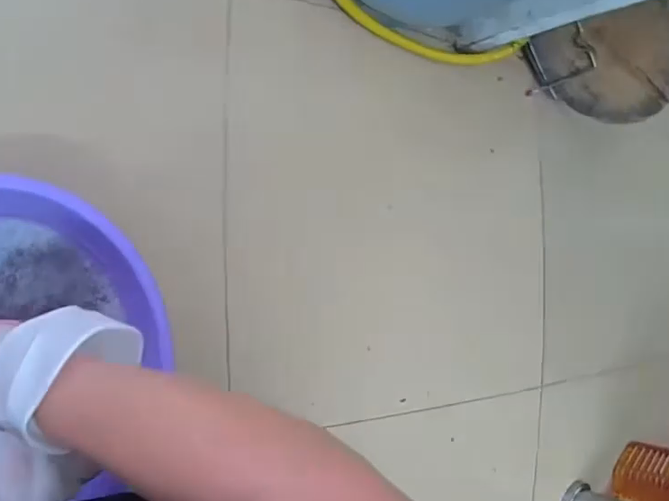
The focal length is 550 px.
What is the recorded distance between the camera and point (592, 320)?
3.502 feet

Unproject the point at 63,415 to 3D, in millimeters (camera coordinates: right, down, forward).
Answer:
(-156, 91, 280)

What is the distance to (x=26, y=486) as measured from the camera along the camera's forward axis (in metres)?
0.28

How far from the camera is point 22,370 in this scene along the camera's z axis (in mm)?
293

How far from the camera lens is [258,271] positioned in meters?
0.70

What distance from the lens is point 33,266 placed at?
48.9cm

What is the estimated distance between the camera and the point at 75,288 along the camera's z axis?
500 mm

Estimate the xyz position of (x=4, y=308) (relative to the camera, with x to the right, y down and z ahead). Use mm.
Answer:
(-323, 46, 471)

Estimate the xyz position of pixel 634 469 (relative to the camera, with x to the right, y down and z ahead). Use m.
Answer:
(0.697, 0.476, 1.058)

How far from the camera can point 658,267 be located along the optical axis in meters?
1.25

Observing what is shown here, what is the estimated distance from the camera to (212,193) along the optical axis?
0.68 meters

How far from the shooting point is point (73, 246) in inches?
19.97
